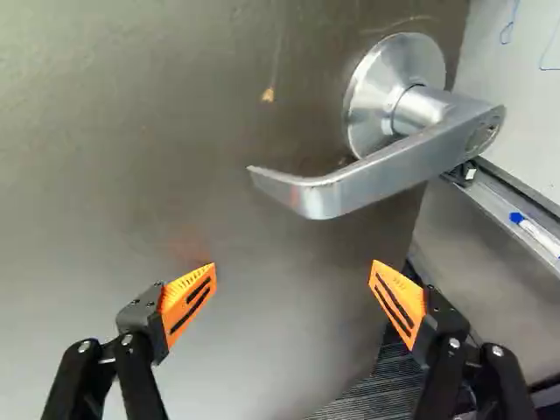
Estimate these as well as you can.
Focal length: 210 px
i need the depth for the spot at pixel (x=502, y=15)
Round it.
Maybe 40 cm.

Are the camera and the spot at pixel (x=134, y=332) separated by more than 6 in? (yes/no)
no

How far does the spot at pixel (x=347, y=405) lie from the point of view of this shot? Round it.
Looks like 79 cm.

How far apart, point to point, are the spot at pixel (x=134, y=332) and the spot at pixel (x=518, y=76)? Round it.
That's roughly 73 cm.

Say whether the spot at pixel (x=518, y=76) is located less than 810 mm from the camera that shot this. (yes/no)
yes

